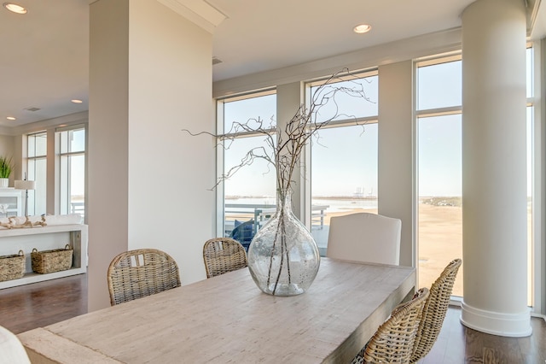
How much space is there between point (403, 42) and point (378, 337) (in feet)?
12.3

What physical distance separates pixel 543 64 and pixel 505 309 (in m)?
2.28

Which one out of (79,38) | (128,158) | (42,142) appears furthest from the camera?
(42,142)

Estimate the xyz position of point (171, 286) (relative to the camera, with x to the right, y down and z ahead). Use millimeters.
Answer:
(-556, 570, 1962)

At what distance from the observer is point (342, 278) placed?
1.97 meters

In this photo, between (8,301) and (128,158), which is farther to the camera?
(8,301)

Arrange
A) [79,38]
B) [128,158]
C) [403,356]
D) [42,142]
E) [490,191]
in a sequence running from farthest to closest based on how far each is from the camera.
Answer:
1. [42,142]
2. [79,38]
3. [490,191]
4. [128,158]
5. [403,356]

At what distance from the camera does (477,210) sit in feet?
10.4

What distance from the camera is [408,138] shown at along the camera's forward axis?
4086 millimetres

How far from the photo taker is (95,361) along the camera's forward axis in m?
1.01

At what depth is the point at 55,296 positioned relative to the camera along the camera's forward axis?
165 inches

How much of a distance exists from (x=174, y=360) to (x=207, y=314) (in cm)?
38

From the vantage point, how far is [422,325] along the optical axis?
153 cm

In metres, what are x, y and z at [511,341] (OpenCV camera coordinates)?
(1.90, 1.27, 2.87)

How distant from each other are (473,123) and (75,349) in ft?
11.0

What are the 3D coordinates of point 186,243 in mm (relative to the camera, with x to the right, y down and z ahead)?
(-752, 537, 3123)

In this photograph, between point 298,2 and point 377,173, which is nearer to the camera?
point 298,2

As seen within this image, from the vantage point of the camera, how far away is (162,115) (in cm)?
290

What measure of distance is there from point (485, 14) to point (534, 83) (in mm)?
903

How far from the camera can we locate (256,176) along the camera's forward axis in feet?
18.4

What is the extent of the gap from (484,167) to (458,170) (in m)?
0.78

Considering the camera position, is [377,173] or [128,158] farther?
[377,173]

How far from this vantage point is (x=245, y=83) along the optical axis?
17.3 feet
